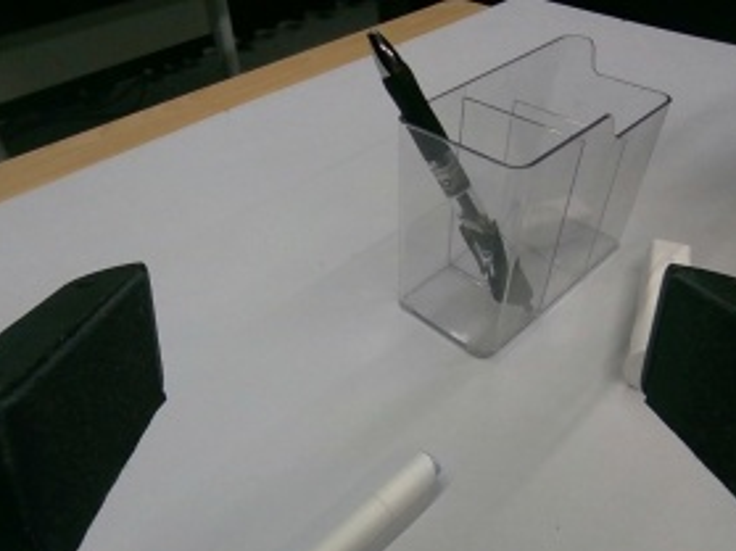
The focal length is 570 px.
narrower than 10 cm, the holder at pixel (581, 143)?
No.
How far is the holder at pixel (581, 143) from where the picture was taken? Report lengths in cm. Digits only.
21.5
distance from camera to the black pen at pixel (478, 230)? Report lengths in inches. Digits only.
8.9
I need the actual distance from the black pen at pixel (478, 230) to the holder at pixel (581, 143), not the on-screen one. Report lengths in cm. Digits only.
5.0
